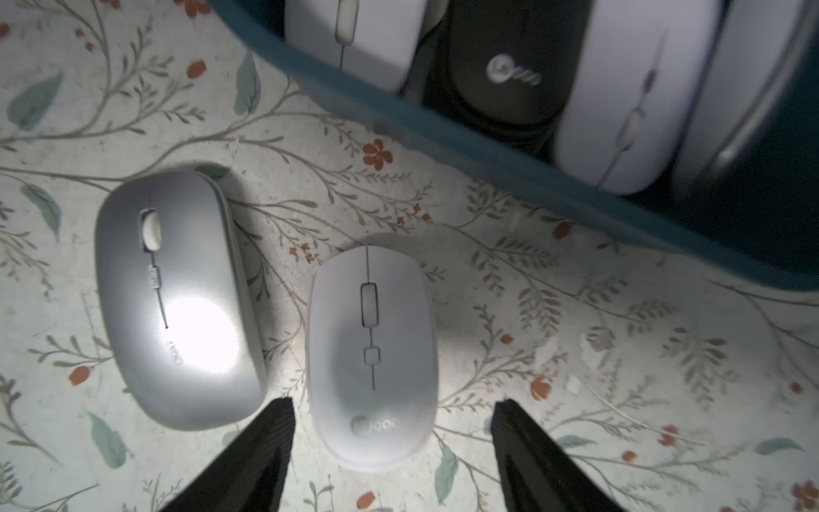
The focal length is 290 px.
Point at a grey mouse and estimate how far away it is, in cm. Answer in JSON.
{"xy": [175, 299], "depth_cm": 11.5}
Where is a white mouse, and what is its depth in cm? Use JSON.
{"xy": [371, 324], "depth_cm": 12.1}
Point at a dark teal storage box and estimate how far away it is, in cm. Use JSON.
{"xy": [638, 222], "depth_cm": 8.2}
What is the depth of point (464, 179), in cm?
14.4
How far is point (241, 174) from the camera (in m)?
0.137
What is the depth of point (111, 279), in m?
0.116
